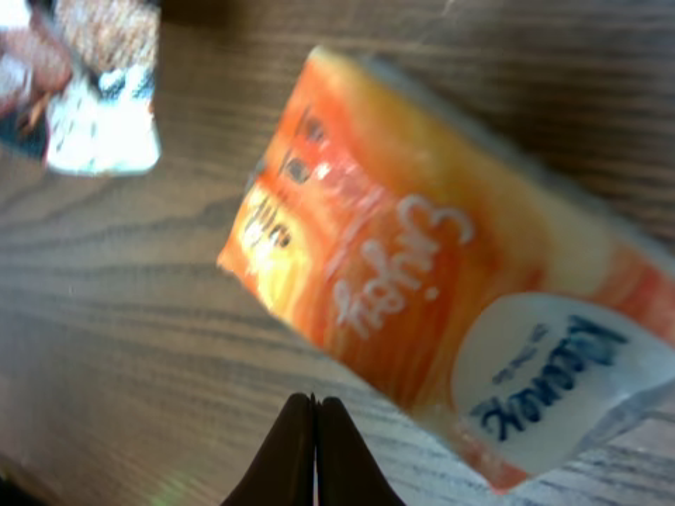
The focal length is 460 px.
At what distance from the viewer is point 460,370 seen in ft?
0.265

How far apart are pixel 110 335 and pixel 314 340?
4.42 inches

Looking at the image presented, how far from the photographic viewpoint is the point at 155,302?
15.2cm

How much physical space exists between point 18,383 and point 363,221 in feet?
0.725

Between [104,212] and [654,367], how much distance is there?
5.98 inches

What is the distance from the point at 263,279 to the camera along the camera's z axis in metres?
0.095

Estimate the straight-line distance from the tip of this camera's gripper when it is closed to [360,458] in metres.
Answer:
0.029

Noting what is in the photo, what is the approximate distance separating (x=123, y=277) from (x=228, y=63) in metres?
0.085

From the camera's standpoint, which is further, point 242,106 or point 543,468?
point 242,106

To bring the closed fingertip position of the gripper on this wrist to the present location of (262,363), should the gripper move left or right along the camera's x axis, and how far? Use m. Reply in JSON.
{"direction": "left", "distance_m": 0.019}

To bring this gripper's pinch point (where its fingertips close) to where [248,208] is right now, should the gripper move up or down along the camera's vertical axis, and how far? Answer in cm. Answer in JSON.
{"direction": "up", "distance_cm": 4.4}

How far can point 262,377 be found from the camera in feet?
0.461

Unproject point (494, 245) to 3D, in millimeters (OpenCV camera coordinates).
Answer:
(24, -1, 71)

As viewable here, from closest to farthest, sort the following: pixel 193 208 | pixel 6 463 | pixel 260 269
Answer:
1. pixel 260 269
2. pixel 193 208
3. pixel 6 463

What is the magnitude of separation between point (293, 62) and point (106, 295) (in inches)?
4.40

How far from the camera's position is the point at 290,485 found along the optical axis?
5.9 cm

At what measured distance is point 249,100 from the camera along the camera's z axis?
0.369 ft

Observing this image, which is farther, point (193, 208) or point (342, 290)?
point (193, 208)

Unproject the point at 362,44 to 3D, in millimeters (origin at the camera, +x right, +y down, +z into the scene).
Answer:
(5, -44, 97)

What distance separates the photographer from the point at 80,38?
0.077 m

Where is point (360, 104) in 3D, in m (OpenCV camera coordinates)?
(0.004, -0.024, 0.073)

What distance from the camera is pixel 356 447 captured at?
0.070 meters

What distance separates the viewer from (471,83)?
9.0 cm

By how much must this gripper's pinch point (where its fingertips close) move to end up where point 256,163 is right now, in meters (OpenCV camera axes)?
(-0.017, -0.058, 0.023)

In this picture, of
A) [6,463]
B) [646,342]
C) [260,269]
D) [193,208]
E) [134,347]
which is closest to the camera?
[646,342]

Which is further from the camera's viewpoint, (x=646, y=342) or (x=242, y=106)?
(x=242, y=106)
